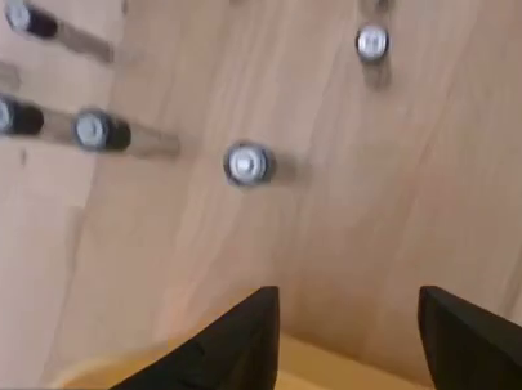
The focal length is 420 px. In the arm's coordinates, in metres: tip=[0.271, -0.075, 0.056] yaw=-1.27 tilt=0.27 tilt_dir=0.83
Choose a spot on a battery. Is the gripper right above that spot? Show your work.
Battery: at (250, 165)
Where the gripper would land: (363, 260)
Gap right in the picture ≈ -0.039 m
Gap up in the picture ≈ 0.040 m
Picture right, in the arm's axes = (cos(yaw), sin(yaw)) = (cos(-1.27), sin(-1.27)) = (0.296, -0.955)
Picture up, in the arm's axes = (-sin(yaw), cos(yaw)) = (0.955, 0.296)
Move = gap right × picture right + gap up × picture up = -0.039 × (0.296, -0.955) + 0.040 × (0.955, 0.296) = (0.027, 0.049) m
Target = tip + move = (0.271, -0.075) + (0.027, 0.049) = (0.298, -0.026) m
Distance to move = √(0.027² + 0.049²) = 0.056 m
Lined up (within 0.02 m)? 0.056 ≥ 0.02, so no
